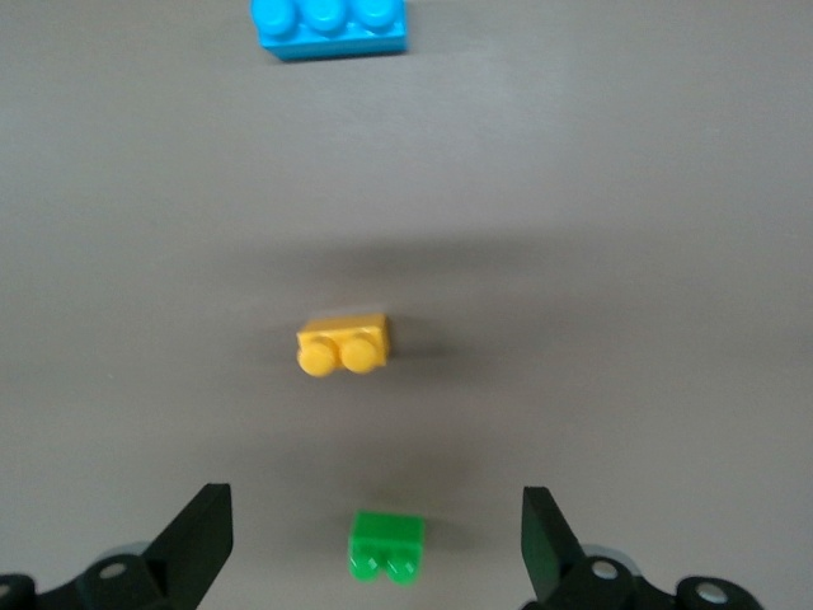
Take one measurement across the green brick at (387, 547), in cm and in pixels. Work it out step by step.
True span ≈ 6.4 cm
Opposite edges: (348, 544), (422, 551)
Span in pixels = sqrt((422 - 348)^2 + (551 - 544)^2) = 74 px
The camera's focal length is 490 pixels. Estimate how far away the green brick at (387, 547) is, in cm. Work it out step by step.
Distance from the camera = focal length * true span / span in pixels = 490 * 6.4 / 74 = 42.4 cm
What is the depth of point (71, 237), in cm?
39.2
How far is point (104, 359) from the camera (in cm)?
42.2
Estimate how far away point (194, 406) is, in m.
0.43
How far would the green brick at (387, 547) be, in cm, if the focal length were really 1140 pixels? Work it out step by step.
Distance from the camera = focal length * true span / span in pixels = 1140 * 6.4 / 74 = 98.6 cm
